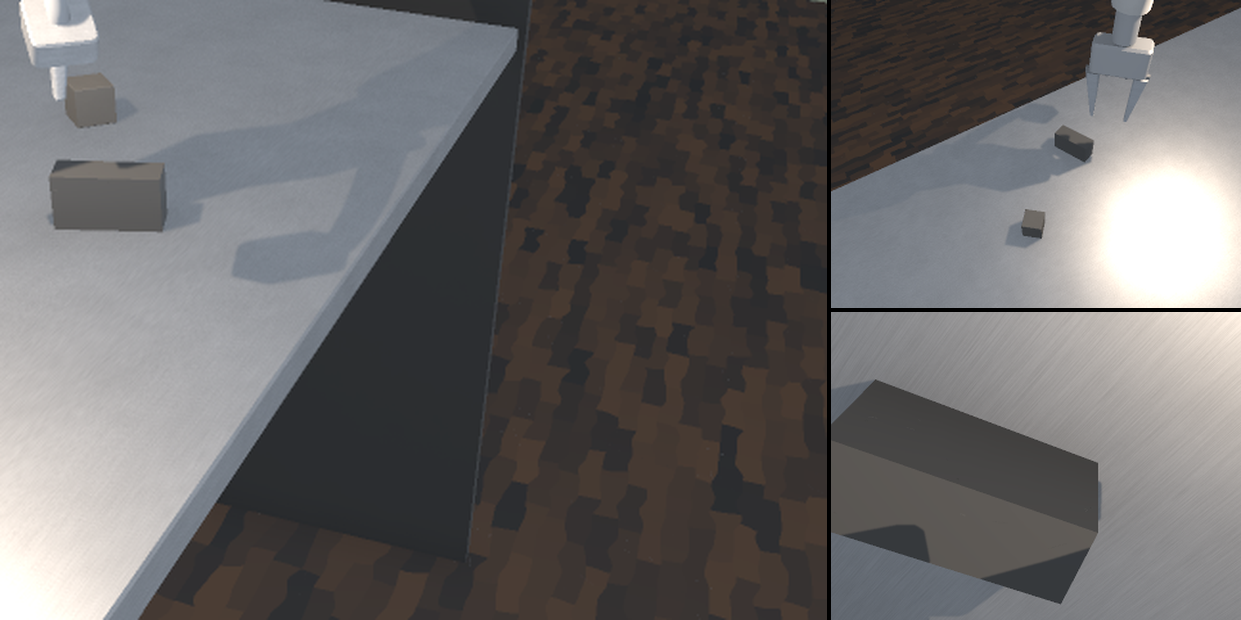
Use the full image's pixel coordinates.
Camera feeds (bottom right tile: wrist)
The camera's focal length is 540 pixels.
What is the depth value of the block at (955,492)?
163 millimeters

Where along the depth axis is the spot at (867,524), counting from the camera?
172 millimeters

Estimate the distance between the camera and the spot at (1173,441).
197 millimeters

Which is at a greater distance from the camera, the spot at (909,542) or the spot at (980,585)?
the spot at (980,585)

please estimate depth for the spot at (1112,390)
190 millimeters

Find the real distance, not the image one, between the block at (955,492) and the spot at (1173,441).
83 millimeters

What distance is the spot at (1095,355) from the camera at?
185 millimeters

